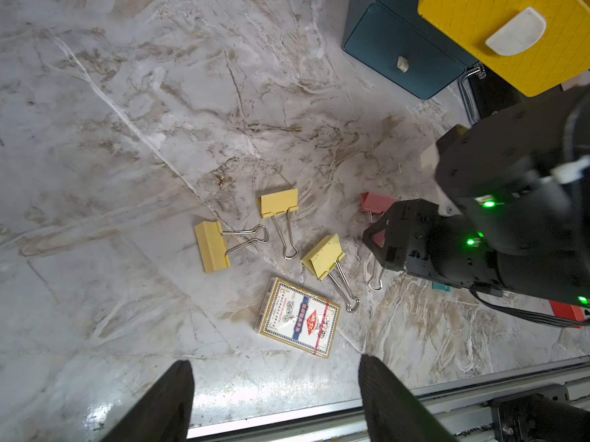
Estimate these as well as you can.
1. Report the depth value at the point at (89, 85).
24.7cm
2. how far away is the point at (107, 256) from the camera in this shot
22.4cm
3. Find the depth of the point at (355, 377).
31.0cm
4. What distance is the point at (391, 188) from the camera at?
40.1cm
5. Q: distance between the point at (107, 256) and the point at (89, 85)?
17.0cm
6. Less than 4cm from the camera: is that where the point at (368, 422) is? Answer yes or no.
no
